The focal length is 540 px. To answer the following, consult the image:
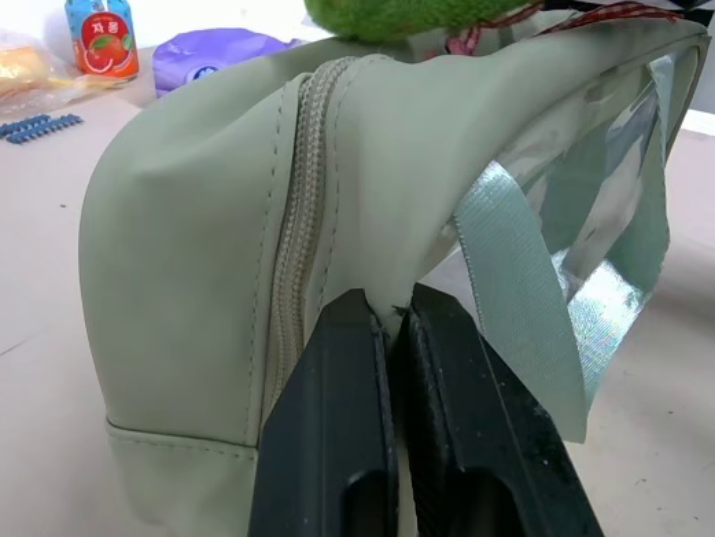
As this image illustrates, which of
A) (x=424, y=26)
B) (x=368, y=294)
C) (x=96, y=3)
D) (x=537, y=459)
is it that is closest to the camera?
(x=537, y=459)

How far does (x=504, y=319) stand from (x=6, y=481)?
0.190 m

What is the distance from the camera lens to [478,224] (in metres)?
0.099

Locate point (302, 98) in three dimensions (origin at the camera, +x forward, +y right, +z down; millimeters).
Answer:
(102, -10, -32)

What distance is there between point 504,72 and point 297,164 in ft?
0.140

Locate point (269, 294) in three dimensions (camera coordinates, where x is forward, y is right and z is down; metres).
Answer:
(0.108, -0.018, 0.005)

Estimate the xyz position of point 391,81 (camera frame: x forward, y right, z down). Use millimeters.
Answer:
(100, 6, -34)

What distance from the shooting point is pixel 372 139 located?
3.77 inches

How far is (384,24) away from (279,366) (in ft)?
0.267

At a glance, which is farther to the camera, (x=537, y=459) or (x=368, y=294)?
(x=368, y=294)

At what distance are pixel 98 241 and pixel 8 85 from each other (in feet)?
1.593

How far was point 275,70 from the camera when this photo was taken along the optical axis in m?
0.123

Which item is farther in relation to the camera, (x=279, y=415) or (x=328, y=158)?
(x=328, y=158)

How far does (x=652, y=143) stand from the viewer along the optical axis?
189 millimetres

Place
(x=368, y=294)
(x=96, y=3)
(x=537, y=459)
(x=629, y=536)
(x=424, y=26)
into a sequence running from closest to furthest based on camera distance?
(x=537, y=459) < (x=368, y=294) < (x=424, y=26) < (x=629, y=536) < (x=96, y=3)

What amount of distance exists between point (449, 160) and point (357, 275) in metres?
0.025

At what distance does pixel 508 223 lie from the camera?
0.334 feet

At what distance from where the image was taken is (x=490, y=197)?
3.91 inches

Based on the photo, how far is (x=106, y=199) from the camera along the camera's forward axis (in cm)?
11.2

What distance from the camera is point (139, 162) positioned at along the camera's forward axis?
109mm

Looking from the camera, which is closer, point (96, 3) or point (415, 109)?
point (415, 109)

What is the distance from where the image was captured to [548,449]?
0.062m

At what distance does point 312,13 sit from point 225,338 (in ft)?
0.260
